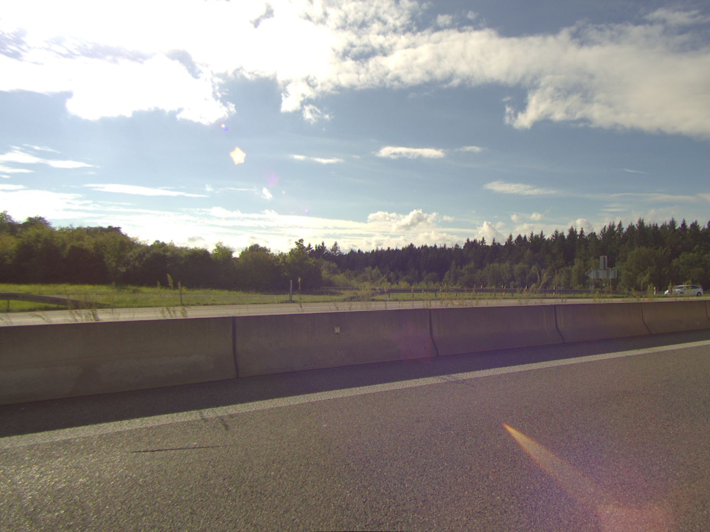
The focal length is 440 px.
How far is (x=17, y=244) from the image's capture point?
43513mm

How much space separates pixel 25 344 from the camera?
4964 millimetres

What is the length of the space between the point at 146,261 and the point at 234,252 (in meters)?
7.66

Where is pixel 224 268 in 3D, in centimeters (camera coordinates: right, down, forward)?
(-1179, 22, 3991)

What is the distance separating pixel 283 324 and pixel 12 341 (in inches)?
125

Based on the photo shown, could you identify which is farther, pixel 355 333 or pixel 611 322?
pixel 611 322

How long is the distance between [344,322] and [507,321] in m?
3.82

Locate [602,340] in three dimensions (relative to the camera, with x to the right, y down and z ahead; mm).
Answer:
(5190, 1501, 9028)

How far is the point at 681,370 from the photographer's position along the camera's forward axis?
21.2 ft

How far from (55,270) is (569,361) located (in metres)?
47.3

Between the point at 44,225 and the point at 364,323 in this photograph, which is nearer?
the point at 364,323

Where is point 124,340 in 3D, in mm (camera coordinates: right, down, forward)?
(-2847, 885, 5437)

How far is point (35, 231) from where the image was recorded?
42.2 metres

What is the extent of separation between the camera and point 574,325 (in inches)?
387

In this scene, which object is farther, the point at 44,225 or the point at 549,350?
the point at 44,225

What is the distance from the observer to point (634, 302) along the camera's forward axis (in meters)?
11.3

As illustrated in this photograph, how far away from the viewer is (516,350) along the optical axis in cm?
780

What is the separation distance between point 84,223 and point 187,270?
629 inches

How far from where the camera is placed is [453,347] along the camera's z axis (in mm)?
7833

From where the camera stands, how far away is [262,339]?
6230 mm

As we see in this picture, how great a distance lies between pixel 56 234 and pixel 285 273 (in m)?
21.9

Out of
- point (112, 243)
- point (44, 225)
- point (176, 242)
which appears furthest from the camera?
point (44, 225)

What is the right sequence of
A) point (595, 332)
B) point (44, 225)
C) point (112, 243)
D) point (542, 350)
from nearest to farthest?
point (542, 350), point (595, 332), point (112, 243), point (44, 225)
